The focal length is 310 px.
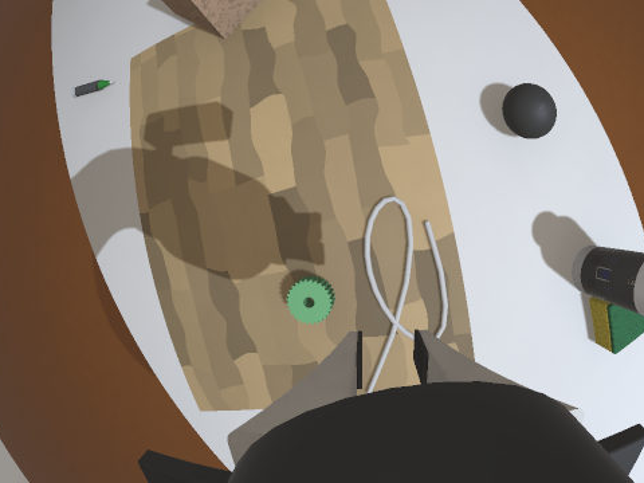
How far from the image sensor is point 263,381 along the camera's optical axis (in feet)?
0.918

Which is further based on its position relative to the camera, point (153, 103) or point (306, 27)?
point (153, 103)

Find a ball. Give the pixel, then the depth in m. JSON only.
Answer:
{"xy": [529, 110], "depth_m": 0.185}

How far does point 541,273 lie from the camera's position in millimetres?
232

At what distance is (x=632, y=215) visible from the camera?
20.8cm

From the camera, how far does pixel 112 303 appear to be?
3.450ft

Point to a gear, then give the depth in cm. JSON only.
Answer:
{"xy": [306, 305], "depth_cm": 25.0}

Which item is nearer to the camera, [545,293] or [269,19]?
[545,293]

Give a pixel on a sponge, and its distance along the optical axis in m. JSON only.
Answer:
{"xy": [616, 325], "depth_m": 0.187}

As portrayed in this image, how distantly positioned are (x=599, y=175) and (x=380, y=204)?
0.226 metres

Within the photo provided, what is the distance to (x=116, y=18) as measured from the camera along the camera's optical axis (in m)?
0.288

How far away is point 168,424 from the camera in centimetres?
105.9

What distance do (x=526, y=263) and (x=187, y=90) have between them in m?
0.364

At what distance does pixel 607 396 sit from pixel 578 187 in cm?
25.3

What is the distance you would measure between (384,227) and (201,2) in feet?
0.835

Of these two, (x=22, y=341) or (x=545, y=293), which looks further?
(x=22, y=341)

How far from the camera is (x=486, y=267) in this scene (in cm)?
24.0

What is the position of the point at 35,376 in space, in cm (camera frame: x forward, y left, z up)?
(125.0, 182.2, -81.8)

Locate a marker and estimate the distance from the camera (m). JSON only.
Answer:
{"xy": [90, 87], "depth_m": 0.283}

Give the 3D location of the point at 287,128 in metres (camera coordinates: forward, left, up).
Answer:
(0.259, 0.031, 0.098)

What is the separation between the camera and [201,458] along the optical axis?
104.9 centimetres
